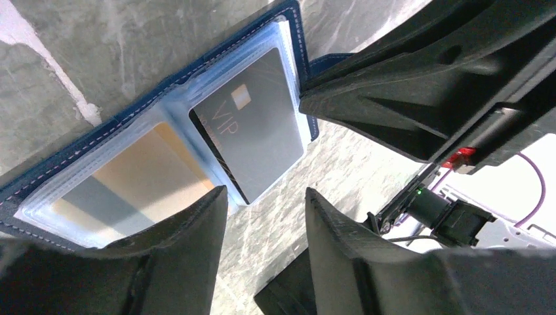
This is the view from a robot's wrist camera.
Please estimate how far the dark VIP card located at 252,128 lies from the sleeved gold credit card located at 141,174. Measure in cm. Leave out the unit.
6.0
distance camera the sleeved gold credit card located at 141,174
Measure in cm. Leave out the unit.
12.4
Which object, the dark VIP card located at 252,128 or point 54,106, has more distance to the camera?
dark VIP card located at 252,128
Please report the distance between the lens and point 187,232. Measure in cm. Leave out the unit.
8.5
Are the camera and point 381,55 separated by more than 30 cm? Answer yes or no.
No.
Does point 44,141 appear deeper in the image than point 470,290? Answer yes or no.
Yes.
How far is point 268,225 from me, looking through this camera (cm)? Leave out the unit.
25.0
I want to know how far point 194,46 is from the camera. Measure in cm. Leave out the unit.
12.2
